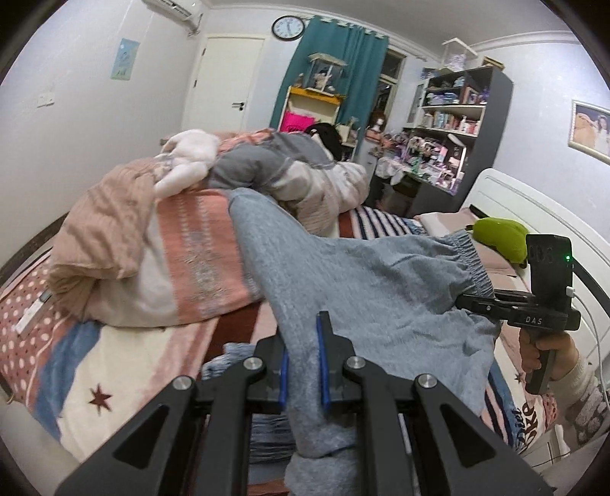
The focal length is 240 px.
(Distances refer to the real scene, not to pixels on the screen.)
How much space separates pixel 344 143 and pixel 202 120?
1932 mm

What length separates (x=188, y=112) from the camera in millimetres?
2490

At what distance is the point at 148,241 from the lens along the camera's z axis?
368 mm

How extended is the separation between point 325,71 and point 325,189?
2301mm

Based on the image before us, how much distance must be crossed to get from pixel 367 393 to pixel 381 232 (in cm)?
112.4

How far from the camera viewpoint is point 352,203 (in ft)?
3.700

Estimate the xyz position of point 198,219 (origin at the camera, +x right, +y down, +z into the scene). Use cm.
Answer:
(-20.5, -7.3, 42.1)

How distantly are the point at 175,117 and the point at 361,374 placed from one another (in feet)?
11.113

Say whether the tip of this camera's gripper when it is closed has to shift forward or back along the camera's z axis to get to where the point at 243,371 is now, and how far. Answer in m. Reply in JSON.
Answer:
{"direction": "back", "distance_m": 0.056}

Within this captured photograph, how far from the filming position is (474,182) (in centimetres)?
136.3

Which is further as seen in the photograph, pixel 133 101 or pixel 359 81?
pixel 359 81

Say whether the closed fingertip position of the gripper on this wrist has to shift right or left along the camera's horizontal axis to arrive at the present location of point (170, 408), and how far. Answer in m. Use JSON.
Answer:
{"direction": "left", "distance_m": 0.042}

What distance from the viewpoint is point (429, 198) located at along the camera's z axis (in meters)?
1.481

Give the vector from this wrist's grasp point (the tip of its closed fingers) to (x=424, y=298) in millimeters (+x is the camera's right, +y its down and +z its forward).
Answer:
(126, 9, 86)

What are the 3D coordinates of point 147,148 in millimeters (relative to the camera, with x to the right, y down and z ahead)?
(-1791, -1241, 2030)

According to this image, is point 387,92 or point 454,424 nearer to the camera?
point 454,424

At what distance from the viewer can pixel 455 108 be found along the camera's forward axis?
146.7 cm

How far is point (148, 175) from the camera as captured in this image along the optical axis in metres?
0.397

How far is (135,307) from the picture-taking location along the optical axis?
0.327 meters

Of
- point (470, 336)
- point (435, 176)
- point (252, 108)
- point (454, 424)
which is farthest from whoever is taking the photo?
point (252, 108)

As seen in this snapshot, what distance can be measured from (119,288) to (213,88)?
10.396 feet

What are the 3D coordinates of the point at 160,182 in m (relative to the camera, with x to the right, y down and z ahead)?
(-0.268, -0.138, 0.364)

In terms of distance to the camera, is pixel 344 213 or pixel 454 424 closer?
pixel 454 424

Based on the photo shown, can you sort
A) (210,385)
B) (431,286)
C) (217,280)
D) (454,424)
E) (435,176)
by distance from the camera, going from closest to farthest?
(454,424), (210,385), (431,286), (217,280), (435,176)

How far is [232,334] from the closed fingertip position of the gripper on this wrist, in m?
0.331

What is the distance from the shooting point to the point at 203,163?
44.0cm

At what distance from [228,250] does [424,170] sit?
169.2 cm
